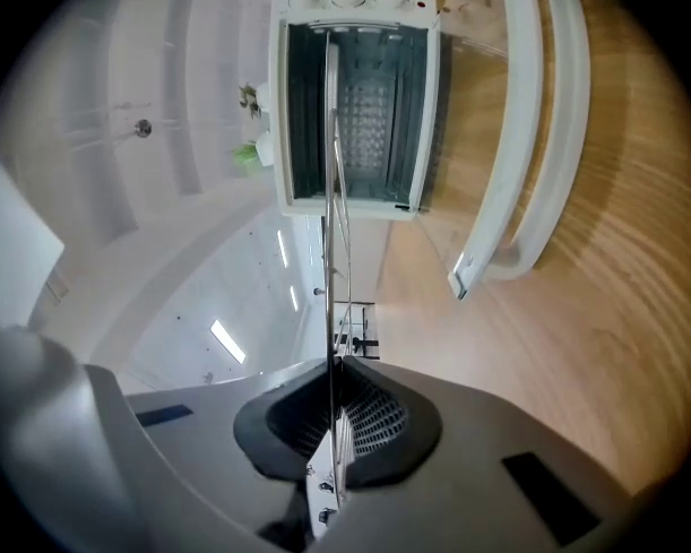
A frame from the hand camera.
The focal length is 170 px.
### How far into the scene is the spot at column 222, row 170, counting from the camera?
A. 0.36 m
B. 0.71 m
C. 1.39 m
D. 2.73 m
D

### How far into the scene is the spot at column 279, row 241, counting from the camera?
A. 4.92 m
B. 2.61 m
A

### How far into the scene is the spot at column 241, row 233, counting from the camera?
A. 3.76 m
B. 2.39 m
A

### How far into the scene is the spot at column 269, row 368, counting from the camera?
A. 5.20 m
B. 2.39 m
C. 1.10 m
A

### How far into the scene is the spot at column 424, row 153, counting from the camera?
A. 0.13 m
B. 0.34 m
C. 0.21 m
D. 0.54 m
C

### How far into the scene is the spot at column 260, row 347, counting from the camera?
A. 4.76 m
B. 3.09 m
C. 2.01 m
A

